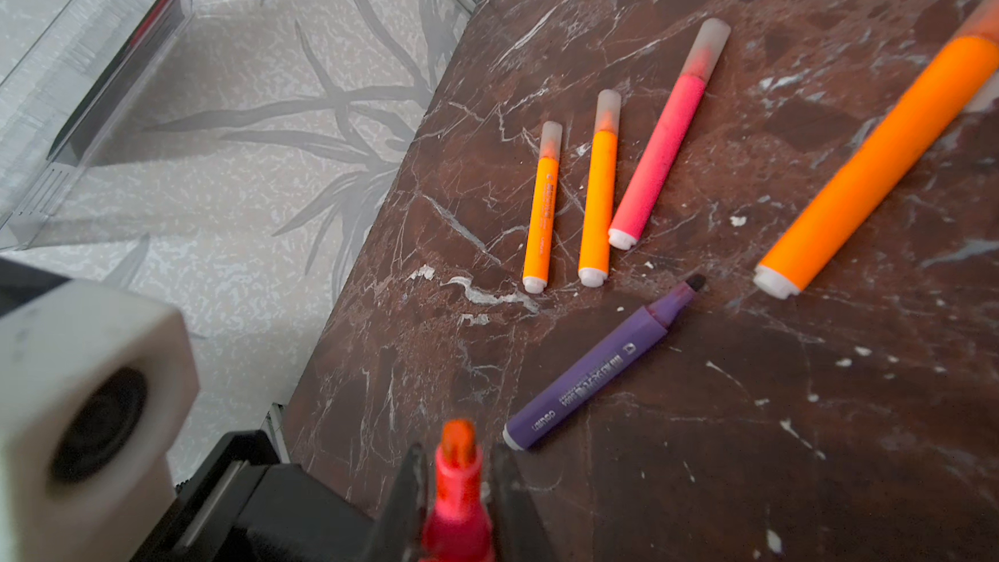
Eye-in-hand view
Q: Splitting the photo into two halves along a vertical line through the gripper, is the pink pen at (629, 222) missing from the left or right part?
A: left
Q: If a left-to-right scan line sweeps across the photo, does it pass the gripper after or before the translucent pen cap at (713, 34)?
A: before
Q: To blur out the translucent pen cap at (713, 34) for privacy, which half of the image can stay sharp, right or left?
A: left
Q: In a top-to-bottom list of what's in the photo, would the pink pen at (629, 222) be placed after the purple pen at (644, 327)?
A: no
